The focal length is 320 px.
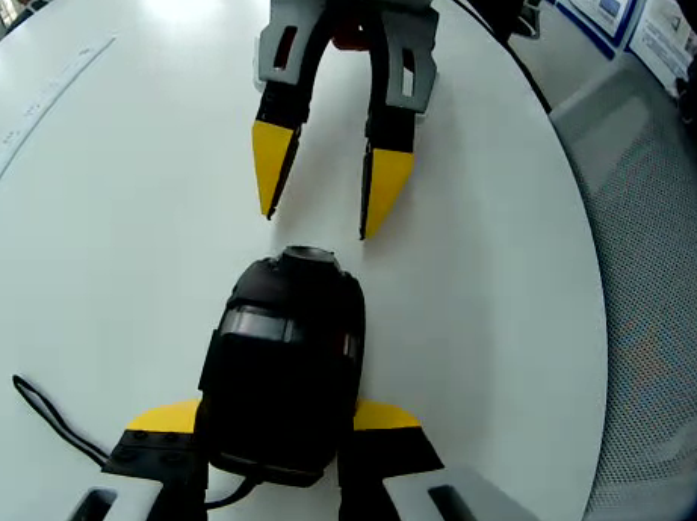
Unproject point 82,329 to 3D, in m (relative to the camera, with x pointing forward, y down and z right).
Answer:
(0.142, 0.046, -0.157)

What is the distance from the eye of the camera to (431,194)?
22.1 centimetres

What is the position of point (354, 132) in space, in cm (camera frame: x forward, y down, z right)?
(23.5, -9.9, 0.7)

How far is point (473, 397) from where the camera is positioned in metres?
0.168

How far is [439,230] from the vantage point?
8.24 inches

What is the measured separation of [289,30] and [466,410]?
22.9 cm

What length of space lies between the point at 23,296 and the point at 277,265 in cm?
20.7

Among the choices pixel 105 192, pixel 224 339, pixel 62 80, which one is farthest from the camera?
pixel 62 80

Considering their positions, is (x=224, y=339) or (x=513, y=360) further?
(x=513, y=360)

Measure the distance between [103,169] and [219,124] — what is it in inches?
4.01

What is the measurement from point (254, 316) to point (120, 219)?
16.4cm

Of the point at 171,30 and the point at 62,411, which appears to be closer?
the point at 62,411

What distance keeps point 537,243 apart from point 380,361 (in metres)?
0.156

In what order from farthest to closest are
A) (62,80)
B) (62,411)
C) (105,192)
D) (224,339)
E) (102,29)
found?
(102,29)
(62,80)
(105,192)
(62,411)
(224,339)

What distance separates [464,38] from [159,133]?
42.1 cm

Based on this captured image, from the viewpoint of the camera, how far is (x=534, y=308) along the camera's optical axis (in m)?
0.198

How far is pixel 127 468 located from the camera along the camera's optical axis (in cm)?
5.3

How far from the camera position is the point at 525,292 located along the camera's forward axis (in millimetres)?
202

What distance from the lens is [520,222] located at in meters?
0.226

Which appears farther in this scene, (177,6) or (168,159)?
(177,6)

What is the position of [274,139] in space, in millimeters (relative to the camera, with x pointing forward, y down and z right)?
(153, -62, -36)

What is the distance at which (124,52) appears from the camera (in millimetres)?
260

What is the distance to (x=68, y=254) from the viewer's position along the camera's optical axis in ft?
0.517
